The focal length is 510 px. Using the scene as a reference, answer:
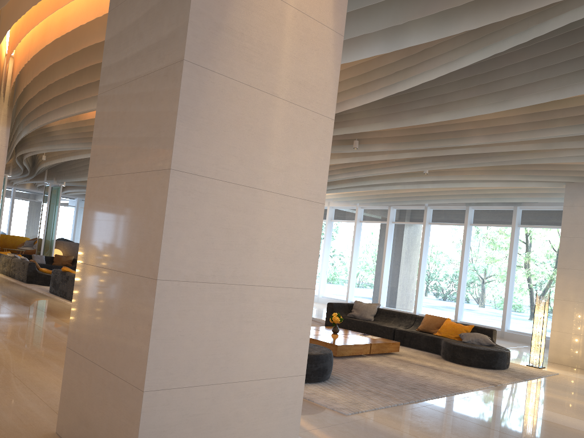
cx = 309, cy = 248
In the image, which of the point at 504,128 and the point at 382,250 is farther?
the point at 382,250

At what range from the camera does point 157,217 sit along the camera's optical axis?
2.89 metres

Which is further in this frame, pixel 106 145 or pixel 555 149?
pixel 555 149

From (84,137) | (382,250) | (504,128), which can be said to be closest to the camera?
(504,128)

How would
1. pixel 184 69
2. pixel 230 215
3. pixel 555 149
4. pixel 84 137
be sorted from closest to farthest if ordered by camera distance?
1. pixel 184 69
2. pixel 230 215
3. pixel 555 149
4. pixel 84 137

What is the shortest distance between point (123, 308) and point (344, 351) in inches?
202

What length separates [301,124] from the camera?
3.50m

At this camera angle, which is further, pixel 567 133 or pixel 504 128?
pixel 504 128

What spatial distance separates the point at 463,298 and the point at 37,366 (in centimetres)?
1157

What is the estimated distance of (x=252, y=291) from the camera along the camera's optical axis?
3287mm

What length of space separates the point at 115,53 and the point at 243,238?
1.67 meters

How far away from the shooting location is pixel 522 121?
6.94 m

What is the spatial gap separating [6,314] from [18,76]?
4.63 metres

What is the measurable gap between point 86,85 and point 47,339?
12.9 feet

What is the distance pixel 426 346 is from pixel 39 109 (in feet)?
28.1

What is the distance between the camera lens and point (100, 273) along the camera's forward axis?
3392mm

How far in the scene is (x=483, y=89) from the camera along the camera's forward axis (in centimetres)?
605

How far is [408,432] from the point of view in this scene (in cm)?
463

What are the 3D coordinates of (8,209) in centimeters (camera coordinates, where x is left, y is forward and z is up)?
(1544, 2592, 201)

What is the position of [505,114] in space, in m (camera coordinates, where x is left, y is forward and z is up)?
(-2.72, 7.02, 1.85)

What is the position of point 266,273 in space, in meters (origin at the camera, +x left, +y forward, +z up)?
(0.29, 3.36, -0.17)

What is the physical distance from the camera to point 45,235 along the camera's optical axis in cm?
2125

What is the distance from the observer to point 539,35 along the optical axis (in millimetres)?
4149
